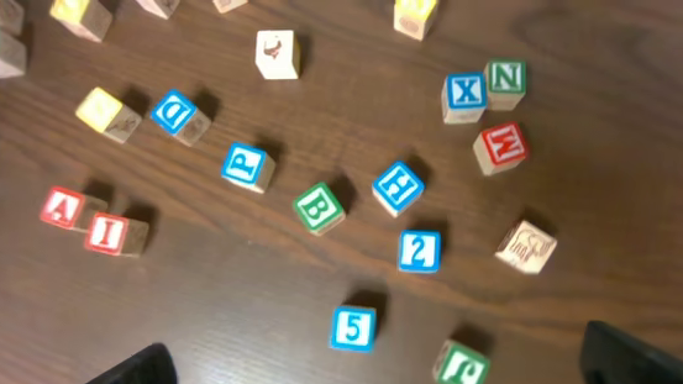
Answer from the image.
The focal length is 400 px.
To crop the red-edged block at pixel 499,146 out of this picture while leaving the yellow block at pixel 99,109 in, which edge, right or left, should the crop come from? right
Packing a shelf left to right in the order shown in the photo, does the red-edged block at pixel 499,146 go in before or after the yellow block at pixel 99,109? after
